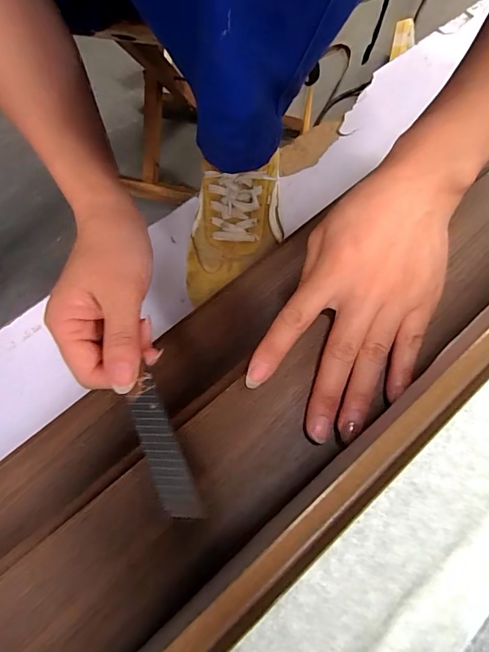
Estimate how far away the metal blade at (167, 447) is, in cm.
20.1
